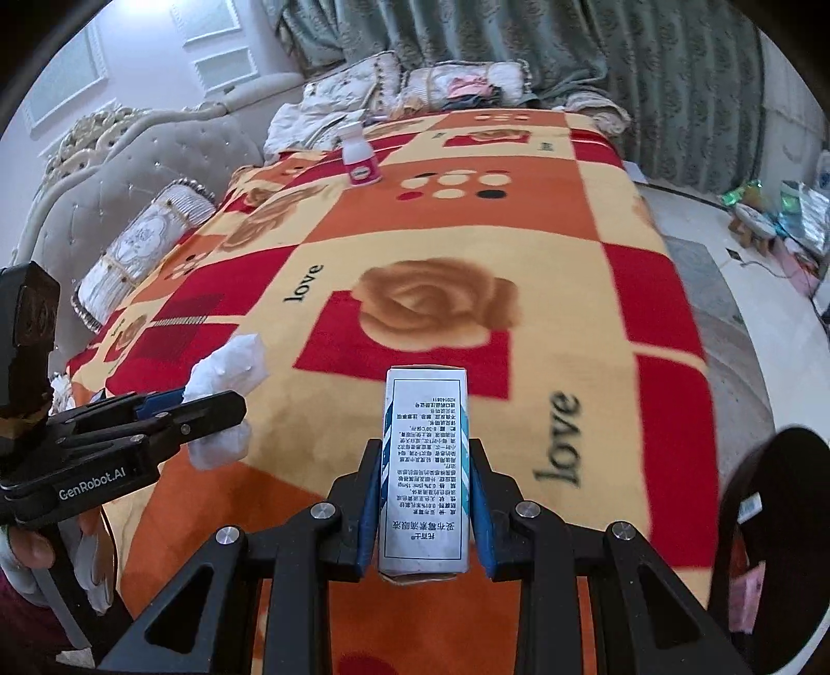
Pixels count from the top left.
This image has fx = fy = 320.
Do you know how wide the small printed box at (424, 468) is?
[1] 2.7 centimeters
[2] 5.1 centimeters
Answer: 1
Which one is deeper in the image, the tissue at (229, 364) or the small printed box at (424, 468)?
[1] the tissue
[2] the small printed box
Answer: 1
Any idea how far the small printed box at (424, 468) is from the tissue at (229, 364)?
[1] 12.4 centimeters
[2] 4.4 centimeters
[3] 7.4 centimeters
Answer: 1
